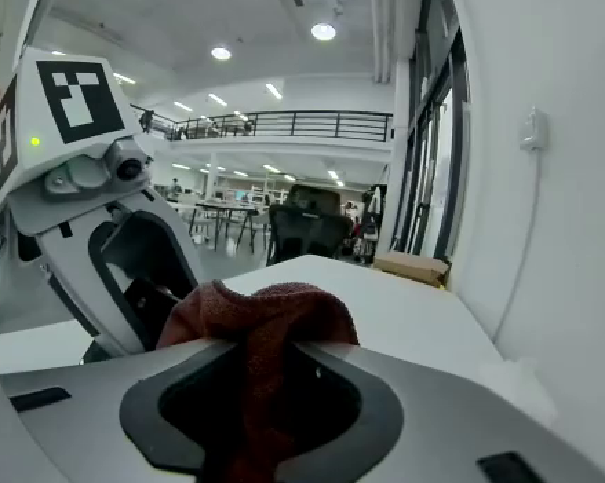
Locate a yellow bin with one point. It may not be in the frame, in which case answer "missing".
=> missing
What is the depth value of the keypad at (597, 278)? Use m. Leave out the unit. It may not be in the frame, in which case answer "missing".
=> missing
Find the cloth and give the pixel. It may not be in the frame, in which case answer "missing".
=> (258, 344)
